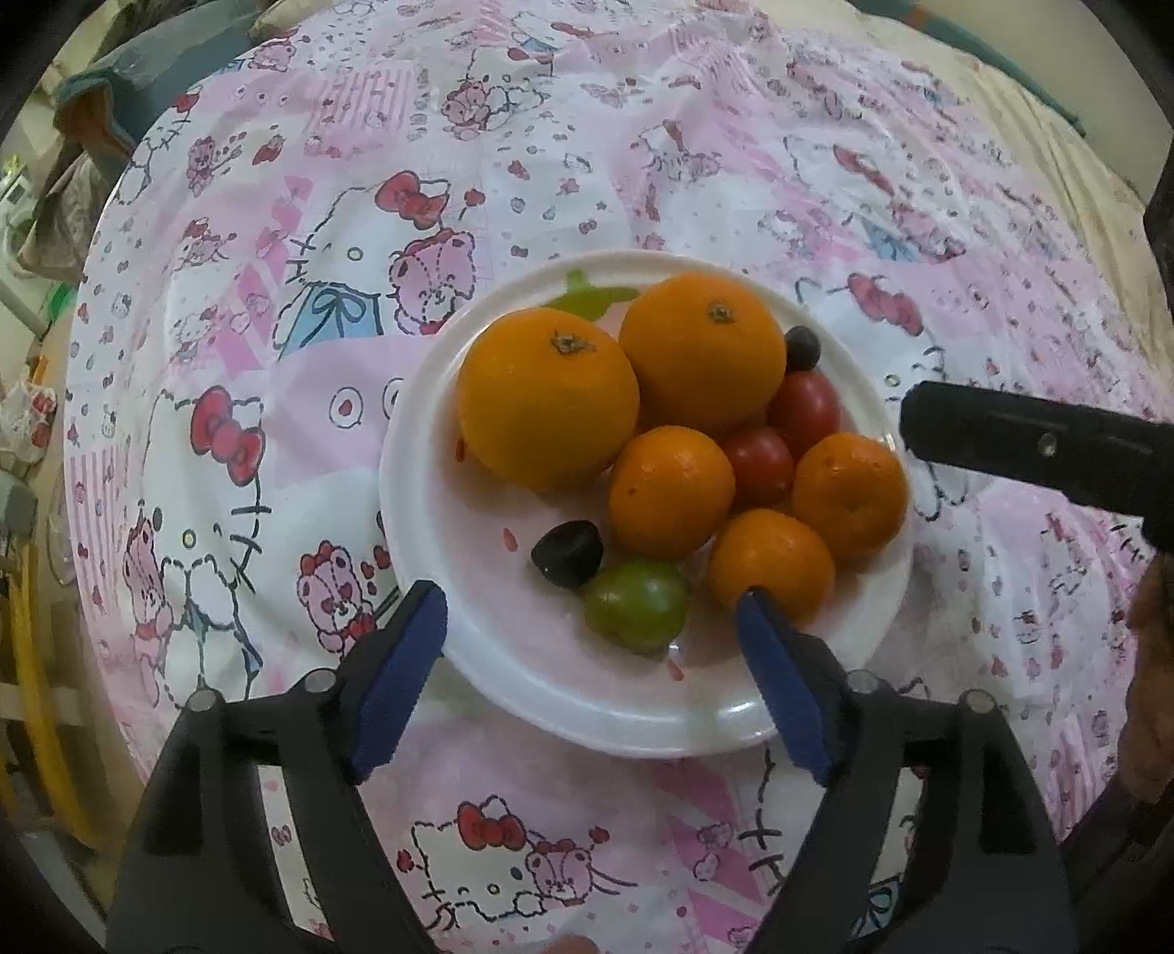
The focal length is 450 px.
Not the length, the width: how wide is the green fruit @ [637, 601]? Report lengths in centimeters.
3.2 centimeters.

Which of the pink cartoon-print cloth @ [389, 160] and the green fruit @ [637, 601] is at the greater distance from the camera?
The pink cartoon-print cloth.

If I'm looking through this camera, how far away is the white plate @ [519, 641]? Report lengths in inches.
5.2 inches.

